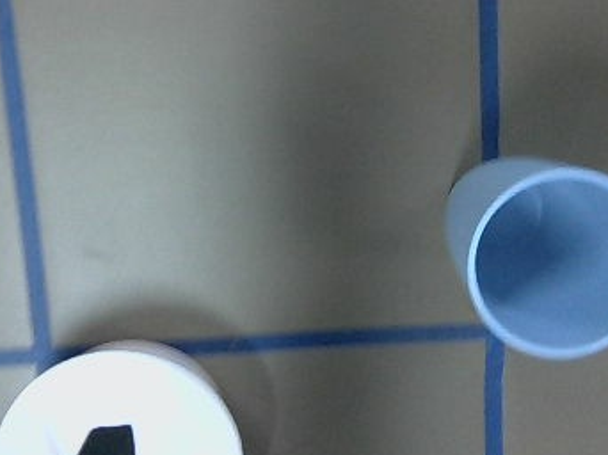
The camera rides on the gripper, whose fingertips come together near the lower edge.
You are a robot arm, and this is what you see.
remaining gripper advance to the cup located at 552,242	27.6 cm
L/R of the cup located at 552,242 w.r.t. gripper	Right
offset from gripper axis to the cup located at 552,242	Right: 11.0 cm and down: 2.6 cm
